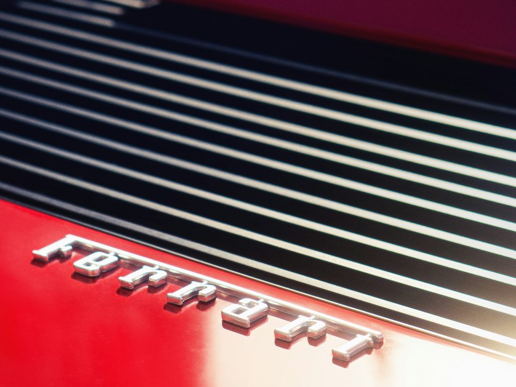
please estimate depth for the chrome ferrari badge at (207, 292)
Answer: The camera is separated from the chrome ferrari badge at (207, 292) by 67.8 centimeters.
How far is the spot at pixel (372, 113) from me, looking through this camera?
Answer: The picture puts the spot at pixel (372, 113) at a depth of 82.2 centimeters.
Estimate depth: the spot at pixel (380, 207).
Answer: In this image, the depth of the spot at pixel (380, 207) is roughly 74.9 centimeters.
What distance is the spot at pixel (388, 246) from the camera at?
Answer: Measured from the camera, the spot at pixel (388, 246) is 72.5 centimeters away.
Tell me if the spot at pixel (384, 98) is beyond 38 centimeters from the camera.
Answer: Yes
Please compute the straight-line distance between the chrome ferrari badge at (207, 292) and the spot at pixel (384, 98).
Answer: The estimated distance from the spot at pixel (384, 98) to the chrome ferrari badge at (207, 292) is 21.7 centimeters.
